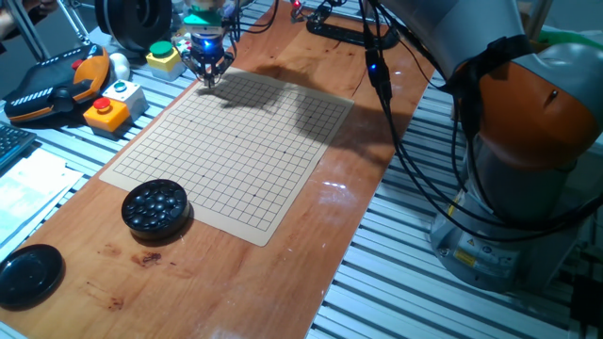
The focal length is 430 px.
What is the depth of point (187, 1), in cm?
93.9
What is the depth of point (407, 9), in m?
0.583
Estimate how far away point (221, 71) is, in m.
1.135
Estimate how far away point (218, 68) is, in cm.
114.2
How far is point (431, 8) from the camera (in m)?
0.557
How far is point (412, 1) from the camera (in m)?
0.570
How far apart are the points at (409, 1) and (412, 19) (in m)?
0.025
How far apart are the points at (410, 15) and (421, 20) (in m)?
0.019
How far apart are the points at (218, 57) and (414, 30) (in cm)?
62.6
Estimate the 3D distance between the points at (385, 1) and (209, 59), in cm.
61.4
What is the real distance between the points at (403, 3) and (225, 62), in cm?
63.5
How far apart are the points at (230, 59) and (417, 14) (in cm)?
63.6
